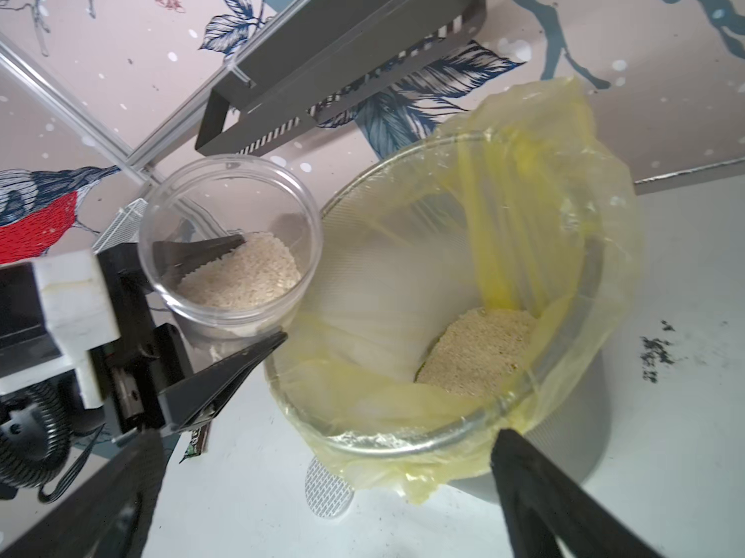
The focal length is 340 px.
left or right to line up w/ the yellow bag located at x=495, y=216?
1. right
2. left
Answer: 1
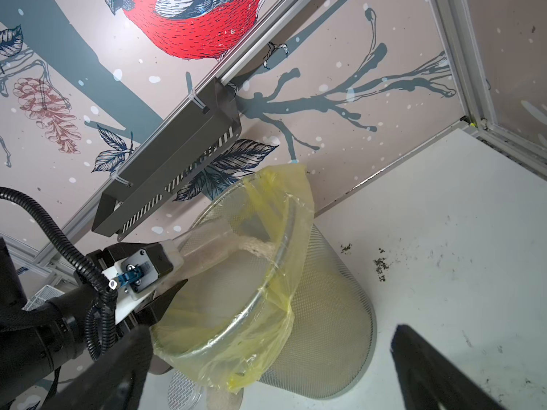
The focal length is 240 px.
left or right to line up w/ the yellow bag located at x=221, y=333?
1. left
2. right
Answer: 1
